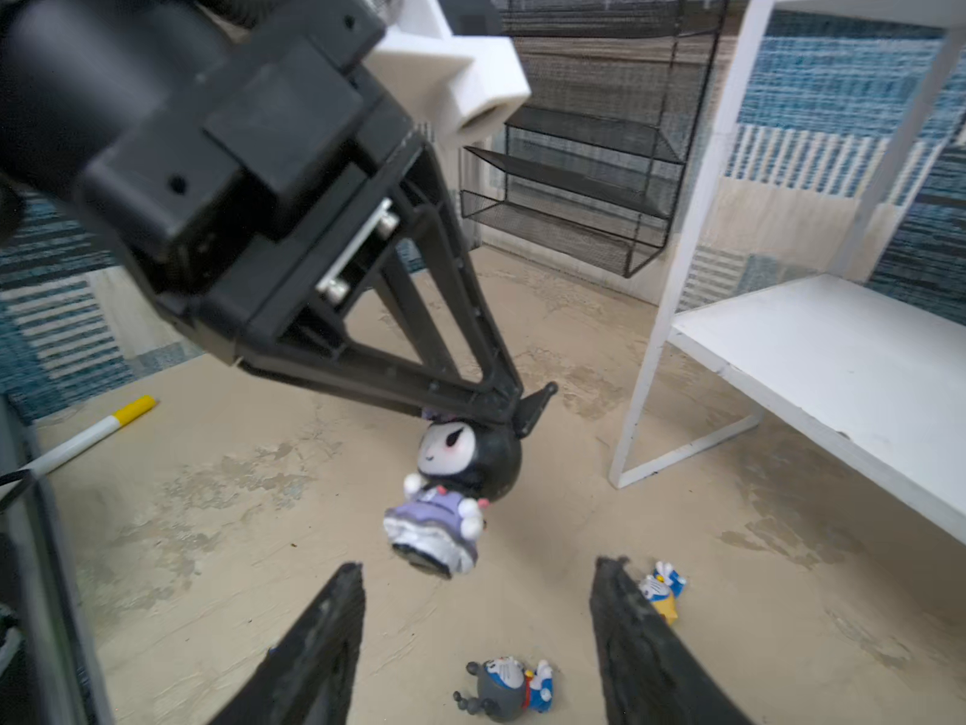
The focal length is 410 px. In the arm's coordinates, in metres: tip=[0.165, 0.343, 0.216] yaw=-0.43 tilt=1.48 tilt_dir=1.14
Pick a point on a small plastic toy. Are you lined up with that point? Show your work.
Small plastic toy: pixel (514, 688)
Going straight down, the gripper lands: below the image
Error right in the image ≈ 0.029 m
Error up in the image ≈ 0.050 m
Image right, in the arm's axes = (cos(yaw), sin(yaw)) = (cos(-0.43), sin(-0.43)) = (0.909, -0.417)
Image up, in the arm's axes = (-sin(yaw), cos(yaw)) = (0.417, 0.909)
Move = error right × image right + error up × image up = 0.029 × (0.909, -0.417) + 0.050 × (0.417, 0.909) = (0.047, 0.033) m
Target = tip + move = (0.165, 0.343) + (0.047, 0.033) = (0.212, 0.376) m
Distance to move = √(0.047² + 0.033²) = 0.057 m
Lined up (within 0.02 m)? 0.057 ≥ 0.02, so no
